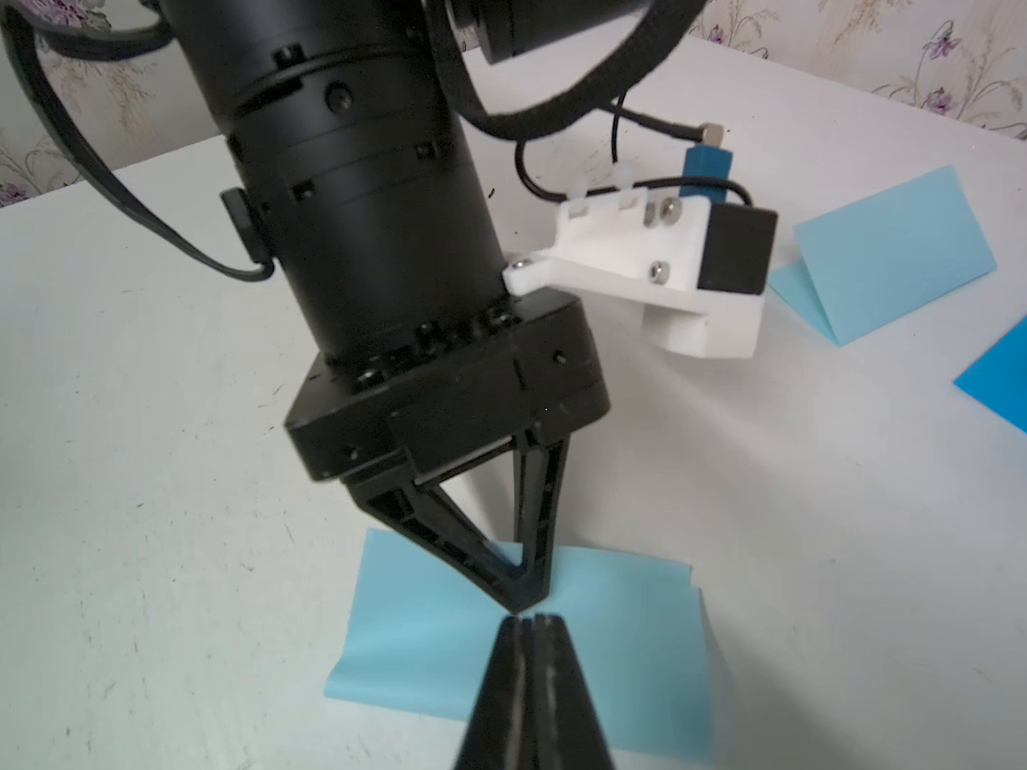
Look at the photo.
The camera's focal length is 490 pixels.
Input: check: width of the paper at (895, 249) < 10 centimetres? Reply YES or NO.
Output: YES
Input: I'm curious how long the paper at (895, 249) is.
Output: roughly 11.8 centimetres
